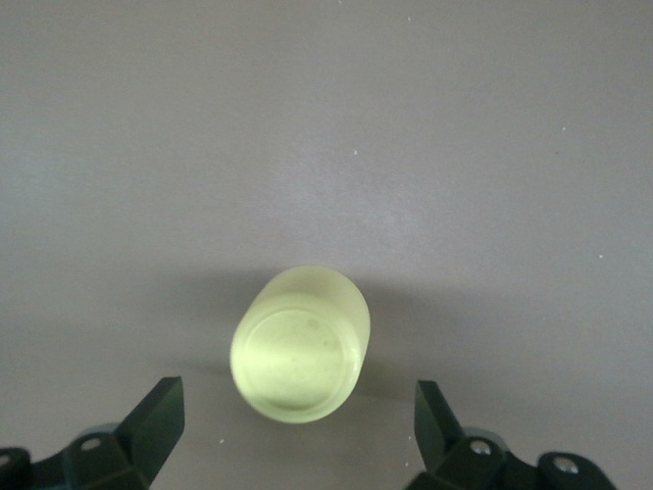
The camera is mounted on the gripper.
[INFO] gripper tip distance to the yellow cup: 0.02 meters
